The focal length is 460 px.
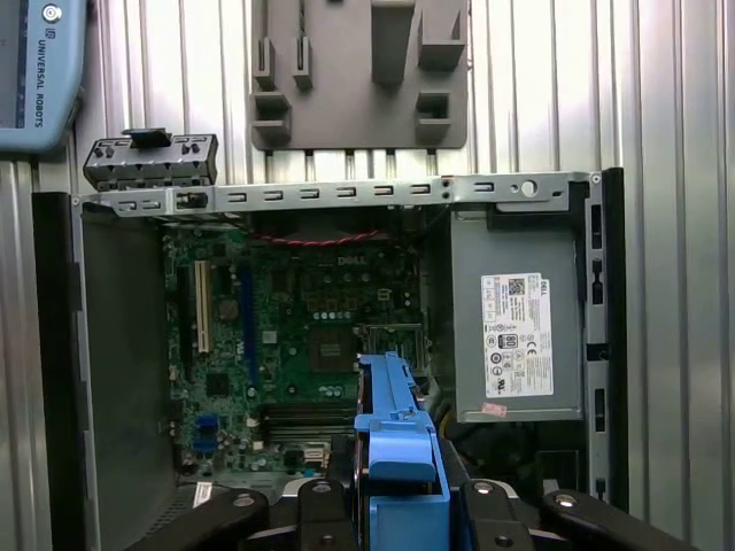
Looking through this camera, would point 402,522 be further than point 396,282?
No

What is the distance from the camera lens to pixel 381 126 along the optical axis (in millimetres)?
438

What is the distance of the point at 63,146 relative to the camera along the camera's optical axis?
44.7 cm

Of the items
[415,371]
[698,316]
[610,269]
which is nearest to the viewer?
[610,269]

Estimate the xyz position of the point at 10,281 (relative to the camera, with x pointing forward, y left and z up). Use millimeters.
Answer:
(458, 364, 0)

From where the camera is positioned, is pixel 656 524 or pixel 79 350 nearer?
pixel 79 350

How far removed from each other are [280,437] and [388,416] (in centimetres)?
30.8

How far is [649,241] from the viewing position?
0.439 metres

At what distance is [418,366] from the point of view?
0.410 m

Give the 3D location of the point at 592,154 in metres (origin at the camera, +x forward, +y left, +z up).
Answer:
(0.439, -0.218, 0.124)

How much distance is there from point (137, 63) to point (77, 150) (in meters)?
0.106

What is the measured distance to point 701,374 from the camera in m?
0.441

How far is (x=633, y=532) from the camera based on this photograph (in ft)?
0.308

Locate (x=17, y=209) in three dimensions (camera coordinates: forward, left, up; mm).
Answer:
(456, 355, 73)

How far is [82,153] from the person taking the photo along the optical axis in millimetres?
452

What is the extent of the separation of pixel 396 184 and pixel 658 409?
369 mm

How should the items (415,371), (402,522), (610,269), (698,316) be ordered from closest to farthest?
1. (402,522)
2. (610,269)
3. (415,371)
4. (698,316)

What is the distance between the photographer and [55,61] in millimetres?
414

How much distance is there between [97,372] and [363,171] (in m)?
0.283

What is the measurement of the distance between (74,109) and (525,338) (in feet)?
1.515

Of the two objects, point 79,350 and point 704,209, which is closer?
point 79,350

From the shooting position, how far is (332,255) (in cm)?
43.0

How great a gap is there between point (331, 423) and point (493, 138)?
31.6 centimetres
